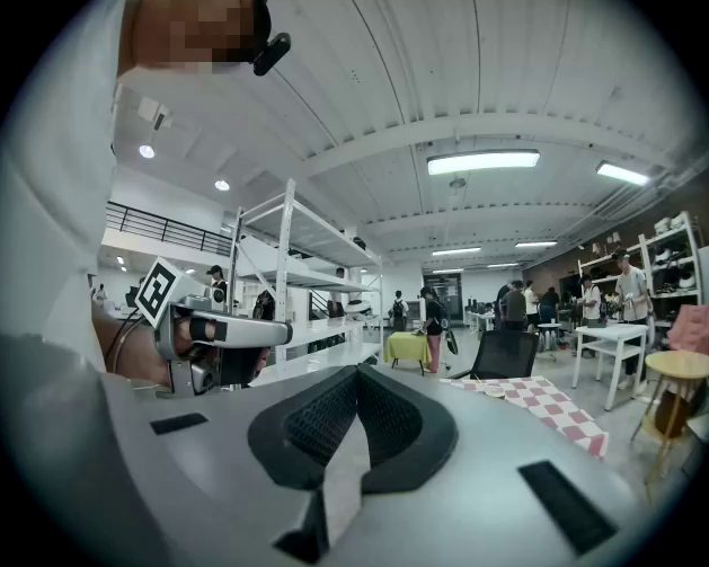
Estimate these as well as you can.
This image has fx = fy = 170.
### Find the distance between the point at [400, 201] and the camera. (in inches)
Its depth is about 105.8 in.

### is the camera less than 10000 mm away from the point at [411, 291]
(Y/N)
Y

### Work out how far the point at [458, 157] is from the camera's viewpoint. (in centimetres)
124.2 cm or so.

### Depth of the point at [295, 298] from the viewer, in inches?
Close to 188.3 in.

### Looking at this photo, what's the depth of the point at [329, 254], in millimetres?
Estimated at 2118 mm.

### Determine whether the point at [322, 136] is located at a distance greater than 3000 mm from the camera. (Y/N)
N

